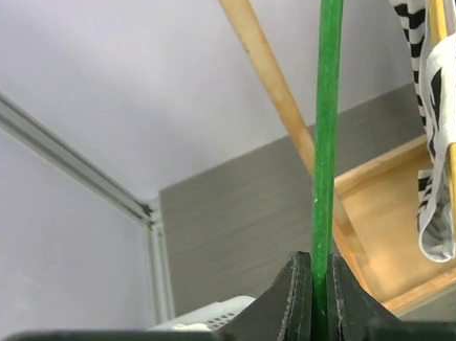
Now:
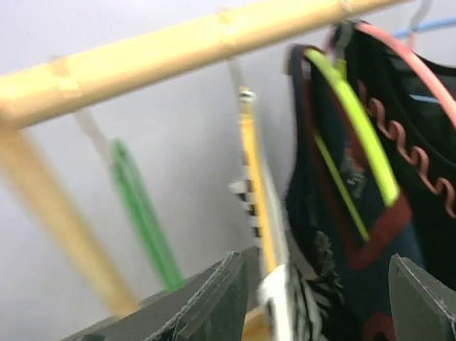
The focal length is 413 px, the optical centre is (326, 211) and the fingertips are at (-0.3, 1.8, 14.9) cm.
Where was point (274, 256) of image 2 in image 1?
[446, 25]
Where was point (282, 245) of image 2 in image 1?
out of view
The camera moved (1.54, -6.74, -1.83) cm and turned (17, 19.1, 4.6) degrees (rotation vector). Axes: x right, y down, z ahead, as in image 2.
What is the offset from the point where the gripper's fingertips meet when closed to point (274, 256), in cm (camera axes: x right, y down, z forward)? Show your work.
Same point in image 1: (446, 25)
Lens distortion: small
Without the rotation = (446, 25) rotated by (-17, -19.1, -4.6) degrees = (292, 160)
Shift in y = 160 - 256 = -96 px
Pixels from centre = 160 - 211 = -51 px
Depth = (focal length × move down - pixels from centre × move ahead) / shift = (413 × (-6.74) - (-51) × (-1.83)) / (-96) = (-2783.62 - 93.33) / (-96) = -2876.95 / (-96) = 30.0 cm
Right of the camera = (x - centre x) × depth / focal length = (274 - 326) × 30.0 / 413 = -3.8 cm
Down from the camera = (y - centre y) × depth / focal length = (256 - 211) × 30.0 / 413 = 3.3 cm
From the fingertips = (right, down, depth) - fingertips = (-3.8, 3.3, 30.0) - (-0.3, 1.8, 14.9) = (-3.5, 1.5, 15.1) cm
Would the fingertips close on that exact spot? no
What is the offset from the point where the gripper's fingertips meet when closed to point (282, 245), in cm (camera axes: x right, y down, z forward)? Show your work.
Same point in image 1: out of view, so can't triangulate
Estimated depth ≈ 30.6 cm
Right of the camera = (x - centre x) × depth / focal length = (282 - 326) × 30.6 / 413 = -3.3 cm
Down from the camera = (y - centre y) × depth / focal length = (245 - 211) × 30.6 / 413 = 2.5 cm
From the fingertips = (right, down, depth) - fingertips = (-3.3, 2.5, 30.6) - (-0.3, 1.8, 14.9) = (-3.0, 0.7, 15.7) cm
Would the fingertips close on that exact spot? no
